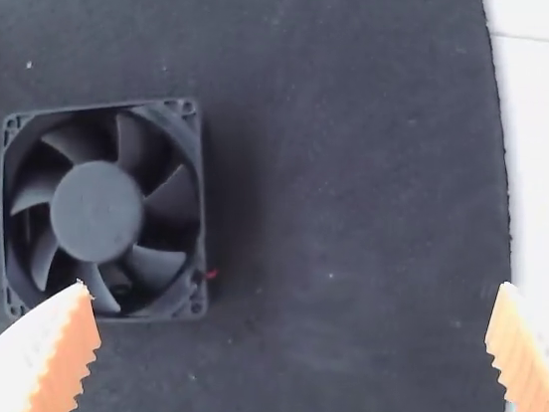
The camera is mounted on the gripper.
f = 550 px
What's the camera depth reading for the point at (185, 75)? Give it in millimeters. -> approximately 258 mm
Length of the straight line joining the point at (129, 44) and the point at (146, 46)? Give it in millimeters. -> approximately 9 mm
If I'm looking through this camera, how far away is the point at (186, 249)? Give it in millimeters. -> approximately 224 mm
